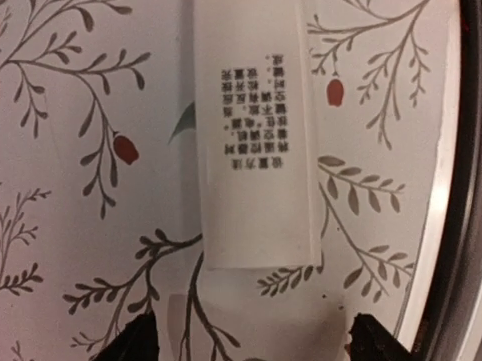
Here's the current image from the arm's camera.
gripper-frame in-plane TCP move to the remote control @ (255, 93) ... 0 centimetres to the left, 7 centimetres up
